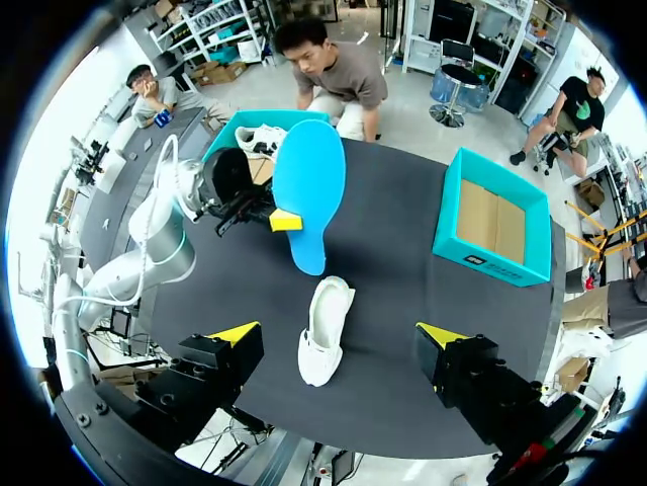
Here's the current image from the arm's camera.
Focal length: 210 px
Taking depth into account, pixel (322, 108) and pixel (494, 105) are 2.471 meters apart.
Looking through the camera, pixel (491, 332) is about 0.488 meters away.
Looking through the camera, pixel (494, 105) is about 1.708 meters away.
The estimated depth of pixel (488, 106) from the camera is 1.703 meters.
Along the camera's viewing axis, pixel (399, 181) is 0.624 meters out.
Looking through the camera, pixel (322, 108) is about 0.981 meters away.
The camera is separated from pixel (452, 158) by 1.531 meters.
